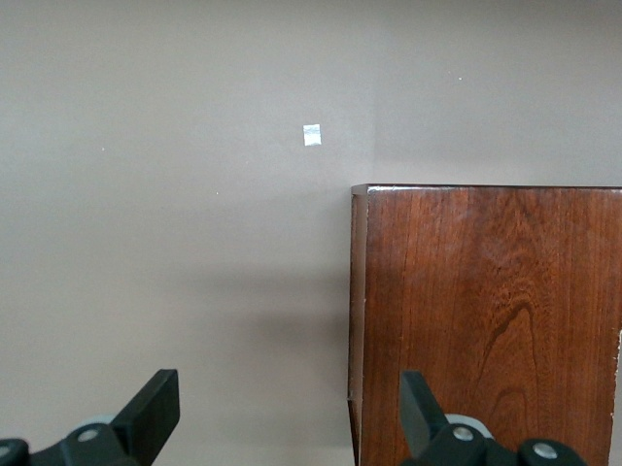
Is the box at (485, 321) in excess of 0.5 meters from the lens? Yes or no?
no

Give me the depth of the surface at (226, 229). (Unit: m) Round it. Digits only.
0.57

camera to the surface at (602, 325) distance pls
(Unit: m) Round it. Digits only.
0.37

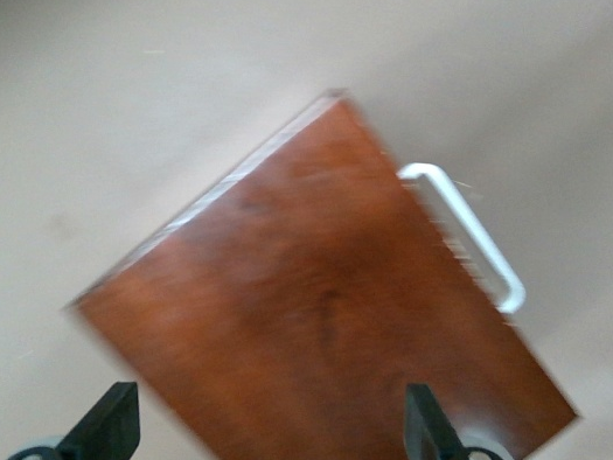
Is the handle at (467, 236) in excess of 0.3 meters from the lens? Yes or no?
yes

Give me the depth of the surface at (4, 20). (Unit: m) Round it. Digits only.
0.48

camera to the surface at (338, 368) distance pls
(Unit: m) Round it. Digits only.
0.36

